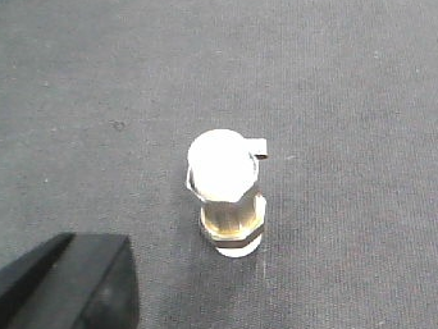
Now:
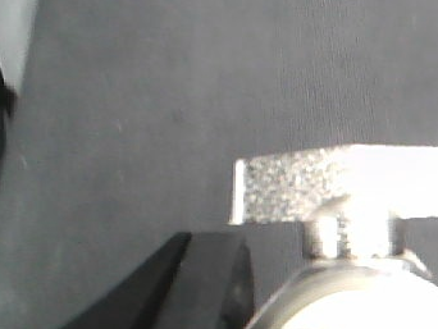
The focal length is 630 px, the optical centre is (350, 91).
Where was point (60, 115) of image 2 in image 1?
out of view
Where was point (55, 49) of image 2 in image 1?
[0, 53]
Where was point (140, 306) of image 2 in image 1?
on the gripper
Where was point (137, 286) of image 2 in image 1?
on the gripper
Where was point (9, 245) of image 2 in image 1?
out of view
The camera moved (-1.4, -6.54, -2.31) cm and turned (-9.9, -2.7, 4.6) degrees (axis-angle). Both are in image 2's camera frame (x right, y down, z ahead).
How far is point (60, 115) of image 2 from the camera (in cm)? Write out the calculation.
Same point in image 1: out of view, so can't triangulate
Depth ~ 52.1 cm
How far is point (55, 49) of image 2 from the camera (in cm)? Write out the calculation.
Same point in image 1: (0, 53)
Lens distortion: small
With the camera's turn undone = (0, 53) rotated by (9.9, 2.7, -4.6) degrees = (25, -29)
Shift in y = -29 - 49 = -78 px
Pixels from centre = -29 - 91 = -120 px
Depth = (focal length * move down - pixels from centre * move ahead) / shift = (630 * (-6.54) - (-120) * (-2.31)) / (-78) = (-4120.2 - 277.2) / (-78) = -4397.4 / (-78) = 56.4 cm
